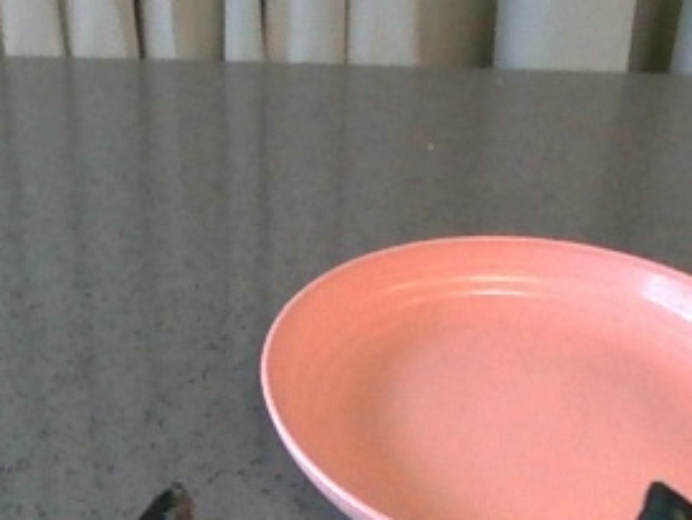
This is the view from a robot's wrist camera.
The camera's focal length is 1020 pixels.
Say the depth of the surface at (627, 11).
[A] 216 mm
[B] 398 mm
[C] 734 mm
[C] 734 mm
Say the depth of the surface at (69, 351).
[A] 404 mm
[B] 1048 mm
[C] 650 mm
[A] 404 mm
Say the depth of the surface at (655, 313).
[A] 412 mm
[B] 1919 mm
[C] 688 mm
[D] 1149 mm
[A] 412 mm
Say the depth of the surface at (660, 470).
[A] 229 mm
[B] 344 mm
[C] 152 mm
[B] 344 mm
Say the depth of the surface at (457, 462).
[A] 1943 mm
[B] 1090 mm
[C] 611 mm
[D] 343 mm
[D] 343 mm
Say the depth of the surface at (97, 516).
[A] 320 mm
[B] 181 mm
[A] 320 mm
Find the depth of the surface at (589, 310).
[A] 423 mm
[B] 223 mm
[A] 423 mm
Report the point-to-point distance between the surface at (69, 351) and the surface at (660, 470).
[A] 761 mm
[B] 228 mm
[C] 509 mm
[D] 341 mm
[B] 228 mm
